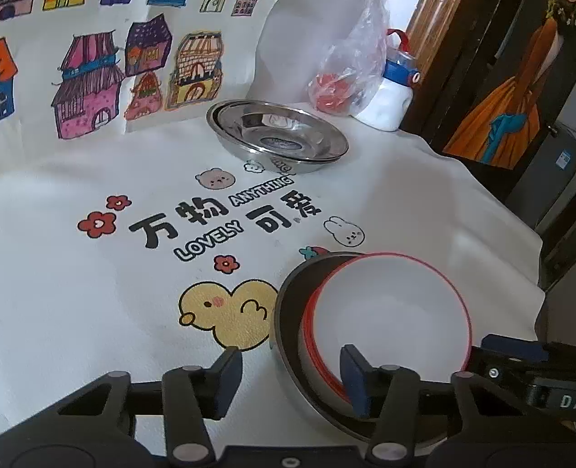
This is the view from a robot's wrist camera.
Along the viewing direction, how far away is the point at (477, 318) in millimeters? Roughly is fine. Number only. 283
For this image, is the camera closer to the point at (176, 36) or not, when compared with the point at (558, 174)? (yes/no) Yes
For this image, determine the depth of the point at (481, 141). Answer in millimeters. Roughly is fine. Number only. 979
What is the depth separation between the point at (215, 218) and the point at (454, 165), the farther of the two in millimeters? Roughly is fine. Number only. 307
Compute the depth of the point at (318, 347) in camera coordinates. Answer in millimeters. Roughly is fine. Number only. 152
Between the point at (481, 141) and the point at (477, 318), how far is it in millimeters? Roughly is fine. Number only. 928
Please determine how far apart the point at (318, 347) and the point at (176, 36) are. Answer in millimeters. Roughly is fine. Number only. 347
